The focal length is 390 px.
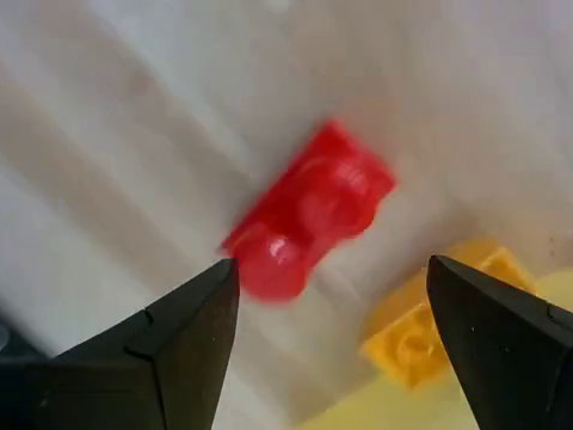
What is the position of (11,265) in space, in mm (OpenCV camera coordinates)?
(-128, 24, 185)

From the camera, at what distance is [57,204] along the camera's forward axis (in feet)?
0.555

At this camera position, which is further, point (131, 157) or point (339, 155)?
point (131, 157)

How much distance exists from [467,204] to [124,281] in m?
0.151

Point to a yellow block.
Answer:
[426, 323]

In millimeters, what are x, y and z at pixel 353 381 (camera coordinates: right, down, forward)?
(33, 80, 184)

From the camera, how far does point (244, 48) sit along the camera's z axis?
13.5 cm

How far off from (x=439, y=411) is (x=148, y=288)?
0.430ft

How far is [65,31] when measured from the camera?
0.141m

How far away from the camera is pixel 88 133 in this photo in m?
0.155

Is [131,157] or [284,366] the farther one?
[284,366]

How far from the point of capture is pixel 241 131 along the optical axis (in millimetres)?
146

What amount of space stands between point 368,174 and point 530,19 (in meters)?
0.071

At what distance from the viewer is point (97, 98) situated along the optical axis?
149 mm

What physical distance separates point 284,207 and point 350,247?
3.7cm

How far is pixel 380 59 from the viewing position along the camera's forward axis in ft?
0.428

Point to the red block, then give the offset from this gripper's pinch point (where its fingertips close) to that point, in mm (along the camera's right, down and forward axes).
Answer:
[313,221], offset (-7, -16, 22)

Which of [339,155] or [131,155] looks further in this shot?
[131,155]

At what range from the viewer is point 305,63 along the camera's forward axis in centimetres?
13.4
